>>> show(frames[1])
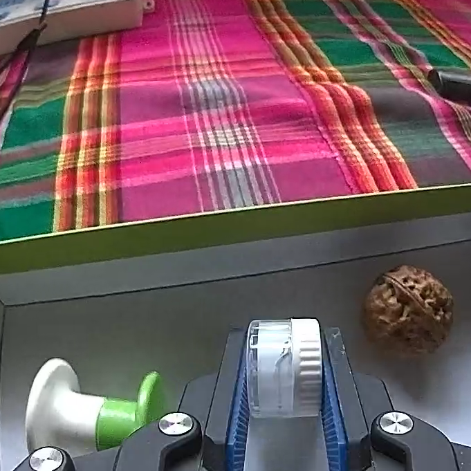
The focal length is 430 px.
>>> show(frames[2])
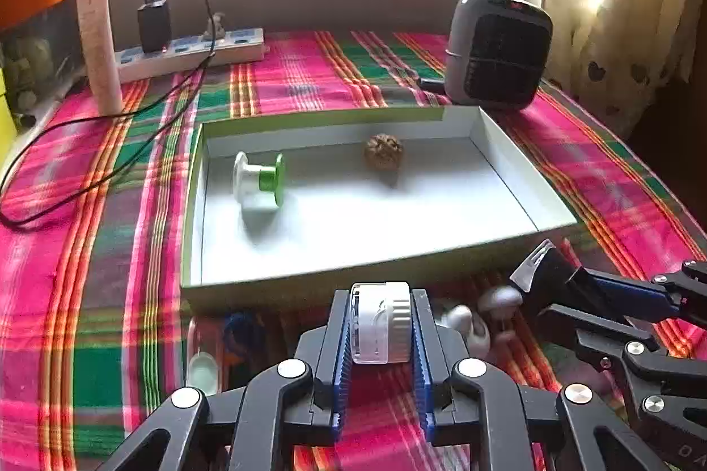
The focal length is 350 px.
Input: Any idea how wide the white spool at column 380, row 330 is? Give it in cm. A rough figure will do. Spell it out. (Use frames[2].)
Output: two centimetres
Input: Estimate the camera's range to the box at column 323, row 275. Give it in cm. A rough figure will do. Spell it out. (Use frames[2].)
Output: sixteen centimetres
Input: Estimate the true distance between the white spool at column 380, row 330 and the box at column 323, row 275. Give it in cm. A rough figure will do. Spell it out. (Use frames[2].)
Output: seven centimetres
